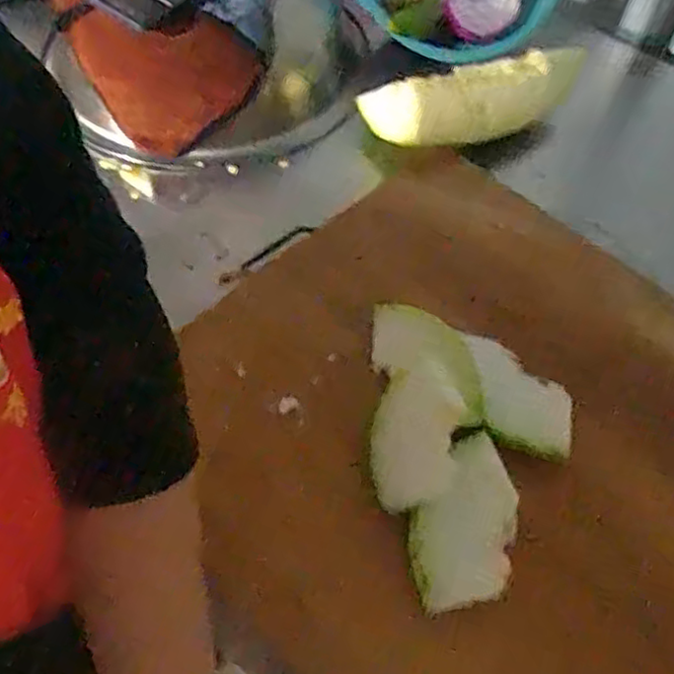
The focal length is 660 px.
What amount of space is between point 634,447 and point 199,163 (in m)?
0.484

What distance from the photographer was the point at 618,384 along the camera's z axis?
53.4 centimetres

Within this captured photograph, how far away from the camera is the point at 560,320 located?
565 mm

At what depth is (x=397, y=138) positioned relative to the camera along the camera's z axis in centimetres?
67.4

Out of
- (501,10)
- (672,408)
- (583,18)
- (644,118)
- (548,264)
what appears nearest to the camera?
(672,408)

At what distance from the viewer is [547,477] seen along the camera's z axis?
484mm

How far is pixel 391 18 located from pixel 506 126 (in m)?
0.209

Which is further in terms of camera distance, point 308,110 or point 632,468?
point 308,110

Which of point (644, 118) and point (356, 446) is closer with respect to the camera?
point (356, 446)

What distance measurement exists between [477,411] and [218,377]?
0.657 feet

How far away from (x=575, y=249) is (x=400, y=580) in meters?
0.335

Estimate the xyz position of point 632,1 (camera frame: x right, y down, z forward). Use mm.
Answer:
(400, -455, 898)

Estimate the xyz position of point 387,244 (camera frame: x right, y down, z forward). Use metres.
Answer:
(0.047, -0.087, 0.620)

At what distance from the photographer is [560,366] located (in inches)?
21.60

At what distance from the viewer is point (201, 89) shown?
66.2cm

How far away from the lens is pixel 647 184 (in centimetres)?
91.2

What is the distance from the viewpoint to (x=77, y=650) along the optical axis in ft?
1.746

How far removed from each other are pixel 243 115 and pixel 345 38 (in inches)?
7.11

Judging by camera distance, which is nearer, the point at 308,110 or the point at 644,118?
the point at 308,110

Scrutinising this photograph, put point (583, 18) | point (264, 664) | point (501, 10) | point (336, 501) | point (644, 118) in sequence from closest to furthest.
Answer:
point (264, 664), point (336, 501), point (501, 10), point (644, 118), point (583, 18)

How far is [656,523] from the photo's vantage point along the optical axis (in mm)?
481

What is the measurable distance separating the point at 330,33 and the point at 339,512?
1.807 feet

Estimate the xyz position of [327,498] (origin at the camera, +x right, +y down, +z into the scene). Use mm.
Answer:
(-7, 115, 470)
